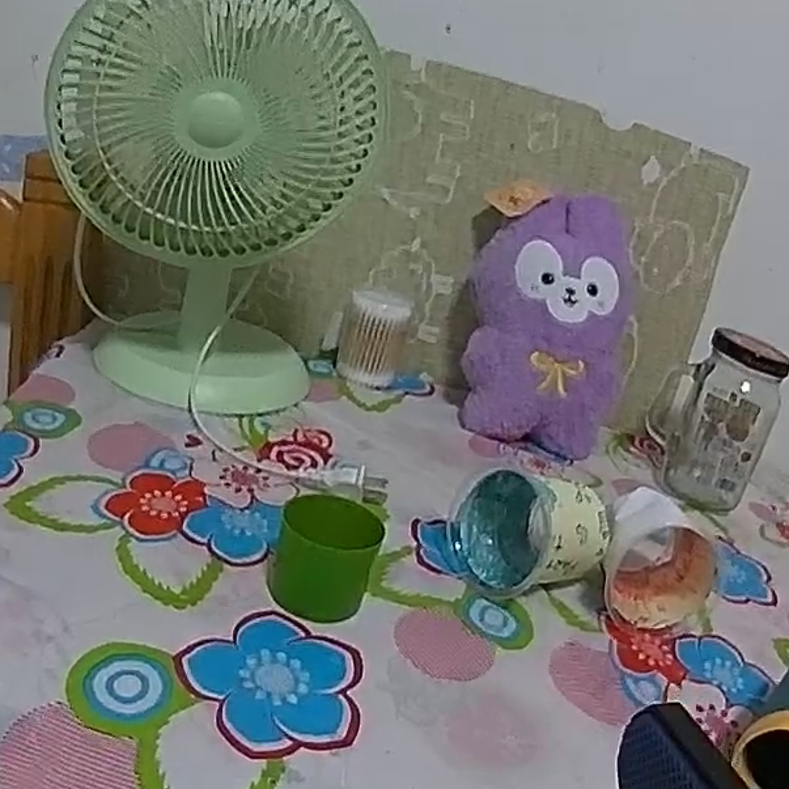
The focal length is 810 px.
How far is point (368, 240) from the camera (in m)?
0.695
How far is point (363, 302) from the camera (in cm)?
67.8
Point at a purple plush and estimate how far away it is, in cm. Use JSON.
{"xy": [548, 326], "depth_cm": 61.2}
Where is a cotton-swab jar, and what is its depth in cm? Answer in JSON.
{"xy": [374, 336], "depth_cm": 68.1}
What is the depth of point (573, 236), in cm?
62.7
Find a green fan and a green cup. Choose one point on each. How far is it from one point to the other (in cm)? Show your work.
Green fan: pixel (215, 166), depth ≈ 47.1 cm
Green cup: pixel (329, 556), depth ≈ 38.1 cm
Difference across the image ≈ 23.6 cm
Depth difference = 47.1 - 38.1 = 9.0 cm
Distance = √(difference across the image² + depth difference²) = √(23.6² + 9.0²) = 25.3 cm
